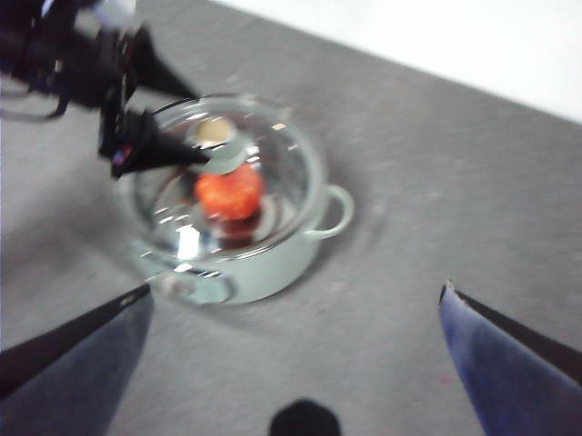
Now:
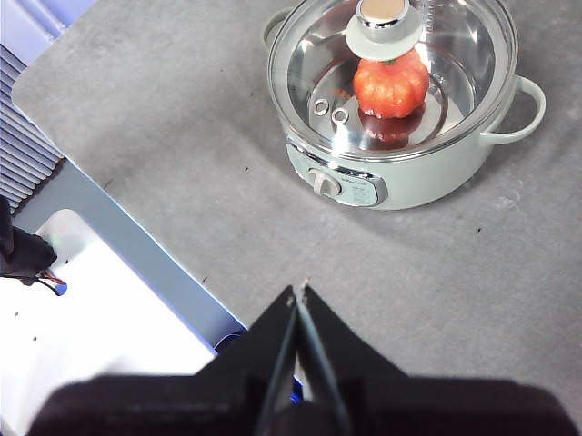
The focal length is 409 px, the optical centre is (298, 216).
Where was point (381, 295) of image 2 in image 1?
[241, 391]
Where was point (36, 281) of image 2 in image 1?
out of view
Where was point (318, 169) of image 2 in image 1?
[168, 272]
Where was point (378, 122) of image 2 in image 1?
[224, 223]
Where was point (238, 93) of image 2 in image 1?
[80, 201]
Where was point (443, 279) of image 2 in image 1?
[296, 363]
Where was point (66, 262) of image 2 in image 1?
out of view
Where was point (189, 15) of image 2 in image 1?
[24, 126]
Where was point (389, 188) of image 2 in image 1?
[239, 283]
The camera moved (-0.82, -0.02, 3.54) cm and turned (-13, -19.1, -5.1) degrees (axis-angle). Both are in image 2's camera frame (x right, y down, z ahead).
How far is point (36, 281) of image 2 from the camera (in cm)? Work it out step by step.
Same point in image 1: out of view, so can't triangulate
Depth by eye ≈ 54.8 cm
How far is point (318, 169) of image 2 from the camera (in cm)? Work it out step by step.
Same point in image 1: (168, 272)
Lens distortion: small
With the camera's turn undone = (168, 272) rotated by (13, 19.1, 5.1) degrees = (309, 172)
Disparity in x = 309 - 318 = -9 px, too small to triangulate
Depth by eye ≈ 42.1 cm
